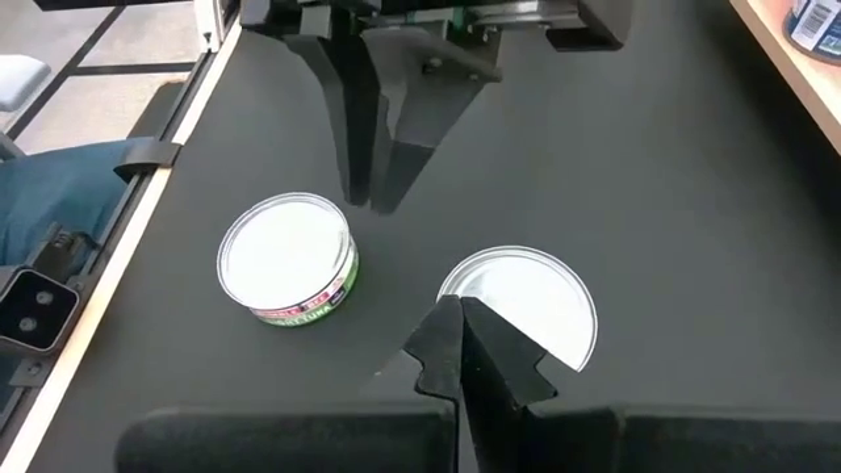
Width-wise, the tin near (x=287, y=258) comes in at 0.082 m.
Looking through the camera, the tin near (x=287, y=258) is about 0.267 m away.
